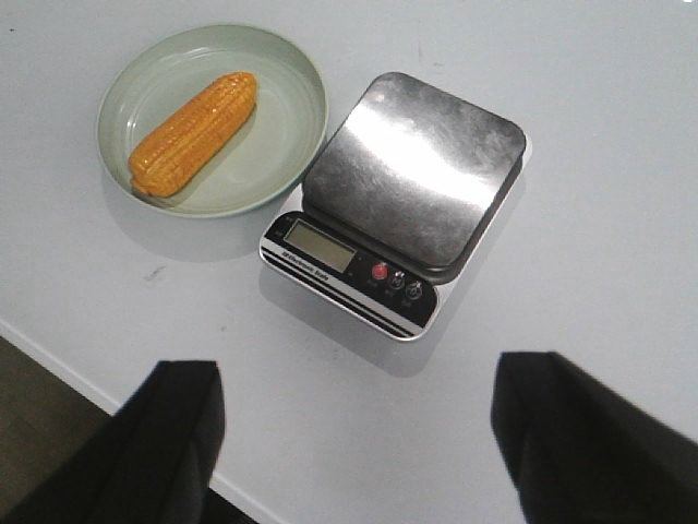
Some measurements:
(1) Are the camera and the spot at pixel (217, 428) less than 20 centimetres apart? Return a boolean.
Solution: True
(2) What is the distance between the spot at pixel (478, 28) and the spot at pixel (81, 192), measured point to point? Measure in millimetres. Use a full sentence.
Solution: The Euclidean distance from the spot at pixel (478, 28) to the spot at pixel (81, 192) measures 392 millimetres.
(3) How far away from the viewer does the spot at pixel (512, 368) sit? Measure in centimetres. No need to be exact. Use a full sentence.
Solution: Looking through the camera, the spot at pixel (512, 368) is about 10 centimetres away.
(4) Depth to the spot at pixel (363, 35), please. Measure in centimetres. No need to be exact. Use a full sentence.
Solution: The distance from the camera to the spot at pixel (363, 35) is 52 centimetres.
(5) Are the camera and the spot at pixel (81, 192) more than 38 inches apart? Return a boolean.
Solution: False
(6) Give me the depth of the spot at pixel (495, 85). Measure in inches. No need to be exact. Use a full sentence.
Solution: From the lens, the spot at pixel (495, 85) is about 19 inches away.
